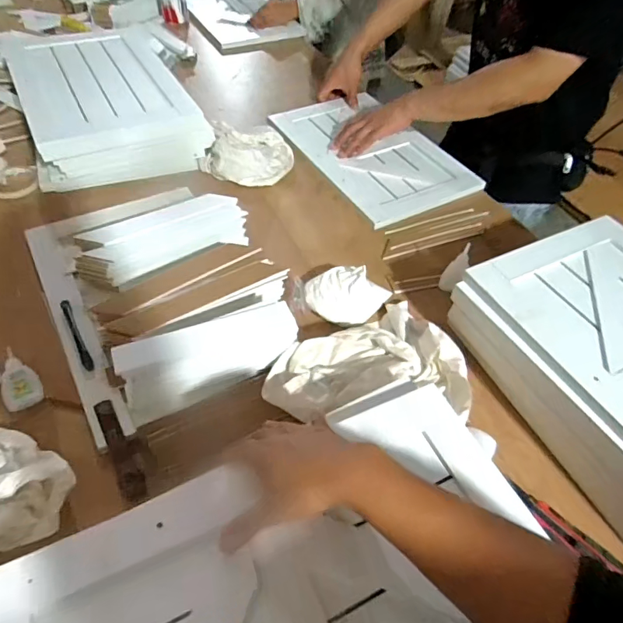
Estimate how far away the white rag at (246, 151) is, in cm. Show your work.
Edges: (197, 160), (293, 167)
Physical size across the line of sight ≈ 19.1 cm
Size in the image = sqrt((293 - 197)^2 + (167 - 160)^2) = 96 px
Focal length ≈ 440 px
Depth = focal length * physical size / size in the image = 440 * 19.1 / 96 = 87.5 cm
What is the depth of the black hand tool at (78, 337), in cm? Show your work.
Edges: (62, 300), (91, 371)
Physical size across the line of sight ≈ 10.2 cm
Size in the image = sqrt((91 - 62)^2 + (371 - 300)^2) = 77 px
Depth = focal length * physical size / size in the image = 440 * 10.2 / 77 = 58.3 cm
